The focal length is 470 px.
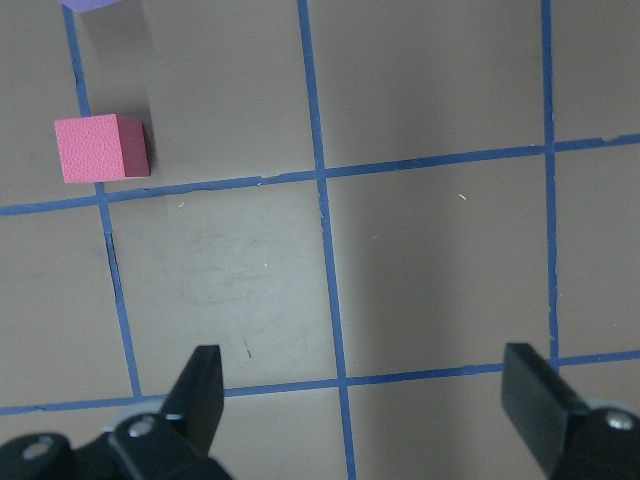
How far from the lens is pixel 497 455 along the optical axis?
55.1 cm

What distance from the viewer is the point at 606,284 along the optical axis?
51.2 centimetres

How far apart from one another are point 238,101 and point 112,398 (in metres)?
0.375

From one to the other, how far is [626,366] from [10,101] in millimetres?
736

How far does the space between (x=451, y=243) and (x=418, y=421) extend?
214mm

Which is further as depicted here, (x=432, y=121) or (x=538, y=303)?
(x=538, y=303)

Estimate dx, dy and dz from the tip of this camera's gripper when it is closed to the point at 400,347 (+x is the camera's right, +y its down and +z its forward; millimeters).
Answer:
(70, 85, 372)

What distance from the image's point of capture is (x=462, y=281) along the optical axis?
20.29 inches

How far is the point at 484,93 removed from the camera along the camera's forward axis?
1.574 feet

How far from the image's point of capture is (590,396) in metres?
0.535

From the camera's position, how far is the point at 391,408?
0.544 m

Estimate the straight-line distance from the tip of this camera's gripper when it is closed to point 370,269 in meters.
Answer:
0.359

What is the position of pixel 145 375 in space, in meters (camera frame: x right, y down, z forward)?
(-0.214, 0.160, 0.546)

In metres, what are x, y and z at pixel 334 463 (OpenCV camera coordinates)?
(0.007, 0.269, 0.558)

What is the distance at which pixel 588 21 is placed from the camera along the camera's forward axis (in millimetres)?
465

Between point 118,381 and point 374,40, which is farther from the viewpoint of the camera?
point 118,381

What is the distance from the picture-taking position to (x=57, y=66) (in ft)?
1.601

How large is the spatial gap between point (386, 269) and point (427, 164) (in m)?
0.121

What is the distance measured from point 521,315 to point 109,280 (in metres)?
0.463

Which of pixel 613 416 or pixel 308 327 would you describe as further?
pixel 308 327

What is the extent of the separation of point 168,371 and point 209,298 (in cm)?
10.3

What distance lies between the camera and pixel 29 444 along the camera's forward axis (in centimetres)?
9.1

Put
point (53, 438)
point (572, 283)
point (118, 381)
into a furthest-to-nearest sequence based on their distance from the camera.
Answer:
1. point (118, 381)
2. point (572, 283)
3. point (53, 438)

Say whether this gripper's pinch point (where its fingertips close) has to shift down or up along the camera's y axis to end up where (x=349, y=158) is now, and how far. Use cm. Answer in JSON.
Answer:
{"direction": "up", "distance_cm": 12.3}

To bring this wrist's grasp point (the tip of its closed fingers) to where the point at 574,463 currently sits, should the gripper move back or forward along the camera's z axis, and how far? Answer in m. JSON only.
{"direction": "back", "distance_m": 0.080}

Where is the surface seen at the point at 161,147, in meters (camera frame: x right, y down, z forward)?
(-0.178, -0.097, 0.500)

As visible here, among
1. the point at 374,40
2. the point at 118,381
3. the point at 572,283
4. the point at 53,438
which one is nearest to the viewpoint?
the point at 53,438
